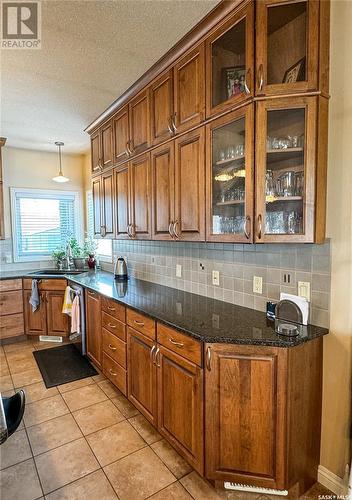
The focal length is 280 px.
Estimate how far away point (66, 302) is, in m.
3.588
